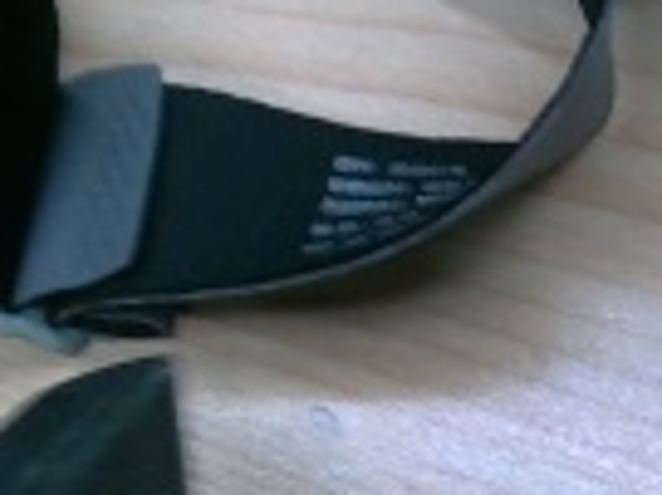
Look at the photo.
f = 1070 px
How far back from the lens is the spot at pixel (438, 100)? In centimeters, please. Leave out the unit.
13.4

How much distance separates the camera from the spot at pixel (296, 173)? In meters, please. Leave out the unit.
0.127

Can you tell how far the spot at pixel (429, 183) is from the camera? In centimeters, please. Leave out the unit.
12.2

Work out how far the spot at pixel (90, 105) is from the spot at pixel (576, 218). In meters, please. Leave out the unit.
0.060

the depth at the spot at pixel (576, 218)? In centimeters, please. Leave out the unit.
12.1

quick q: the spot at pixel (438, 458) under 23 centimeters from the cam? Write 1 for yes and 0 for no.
1

